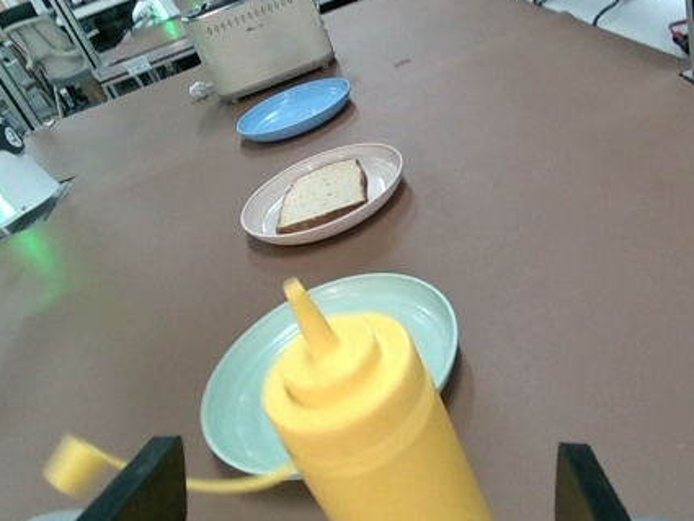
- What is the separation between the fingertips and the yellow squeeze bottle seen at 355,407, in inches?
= 1.8
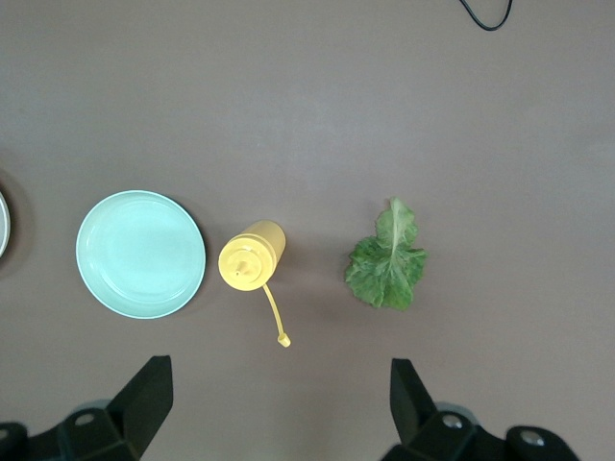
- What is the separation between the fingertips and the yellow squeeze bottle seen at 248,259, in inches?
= 10.0
